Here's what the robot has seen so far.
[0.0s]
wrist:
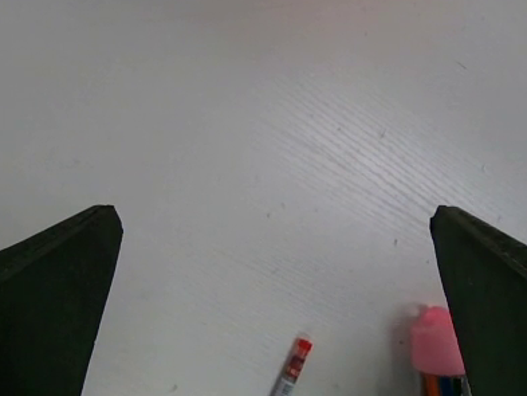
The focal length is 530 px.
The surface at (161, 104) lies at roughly 35 centimeters from the camera.
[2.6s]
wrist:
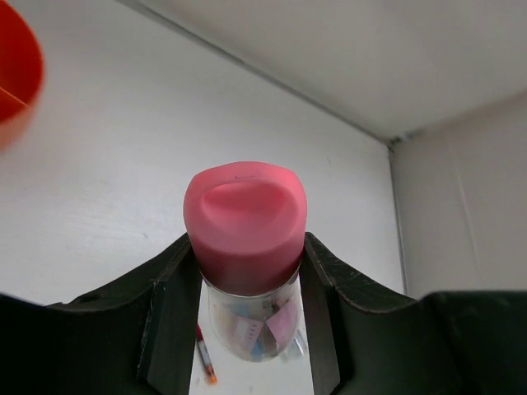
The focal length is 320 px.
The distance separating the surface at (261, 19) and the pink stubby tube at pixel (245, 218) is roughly 52 centimeters.
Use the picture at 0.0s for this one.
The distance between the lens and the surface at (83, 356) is 13 centimeters.
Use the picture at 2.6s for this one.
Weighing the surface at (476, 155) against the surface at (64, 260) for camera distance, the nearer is the surface at (64, 260).
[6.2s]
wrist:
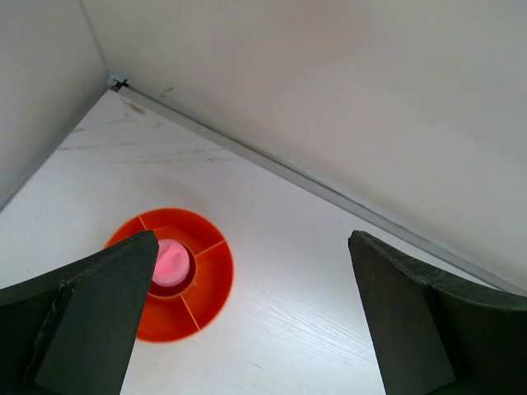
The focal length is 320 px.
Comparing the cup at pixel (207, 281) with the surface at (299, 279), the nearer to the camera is the cup at pixel (207, 281).
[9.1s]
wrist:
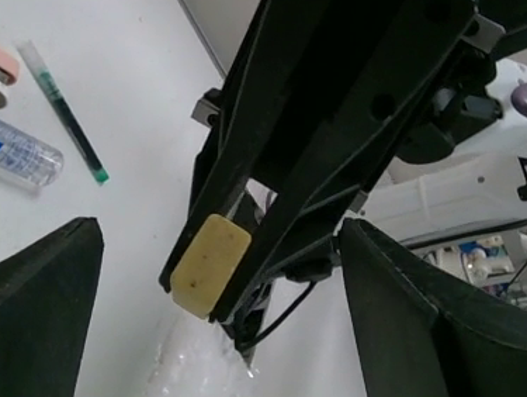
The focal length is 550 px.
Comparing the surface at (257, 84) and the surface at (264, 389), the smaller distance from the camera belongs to the surface at (257, 84).
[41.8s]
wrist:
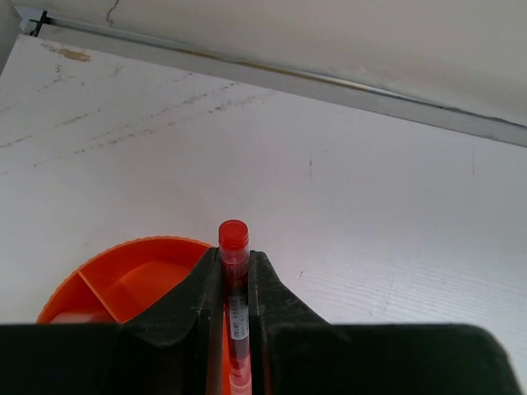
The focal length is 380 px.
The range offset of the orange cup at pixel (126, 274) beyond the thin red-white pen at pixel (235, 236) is 14 centimeters.
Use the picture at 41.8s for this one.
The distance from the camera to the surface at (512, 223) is 33 centimeters.
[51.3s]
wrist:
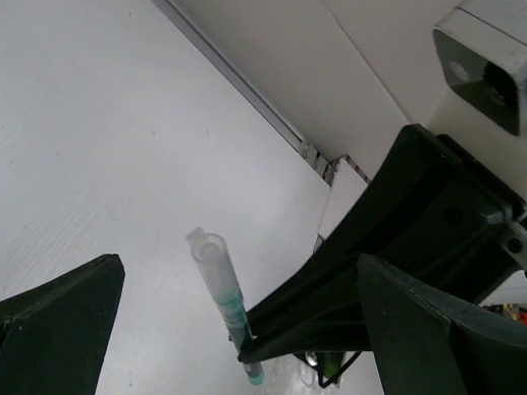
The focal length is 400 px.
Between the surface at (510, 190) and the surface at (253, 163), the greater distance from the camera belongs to the surface at (253, 163).
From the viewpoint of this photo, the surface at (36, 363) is 9 centimeters away.
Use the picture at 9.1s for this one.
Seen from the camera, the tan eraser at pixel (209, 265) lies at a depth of 16 centimeters.
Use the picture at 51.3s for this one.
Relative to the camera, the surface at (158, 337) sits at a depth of 43 centimeters.
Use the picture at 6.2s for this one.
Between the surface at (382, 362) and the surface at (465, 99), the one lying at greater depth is the surface at (465, 99).
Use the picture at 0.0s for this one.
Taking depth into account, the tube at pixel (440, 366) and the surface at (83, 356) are 29 centimeters apart.
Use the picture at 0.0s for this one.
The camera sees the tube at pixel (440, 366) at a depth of 36 centimeters.
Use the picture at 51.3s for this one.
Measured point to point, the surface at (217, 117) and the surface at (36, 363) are 54 centimeters apart.
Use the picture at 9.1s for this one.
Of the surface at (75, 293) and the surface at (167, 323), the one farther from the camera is the surface at (167, 323).
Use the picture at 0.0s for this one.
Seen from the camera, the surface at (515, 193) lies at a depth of 40 centimeters.
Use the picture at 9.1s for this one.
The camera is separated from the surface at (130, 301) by 50 centimeters.
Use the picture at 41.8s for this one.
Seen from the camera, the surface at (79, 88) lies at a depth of 35 centimeters.
